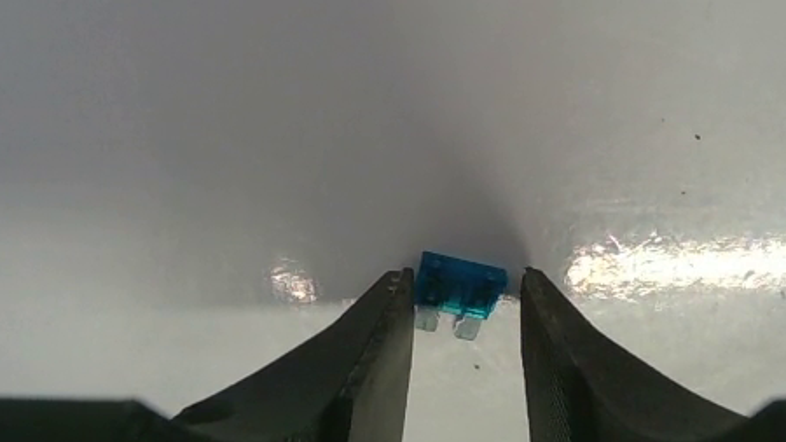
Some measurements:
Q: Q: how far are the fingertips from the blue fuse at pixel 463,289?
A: About 0.6 cm straight-line.
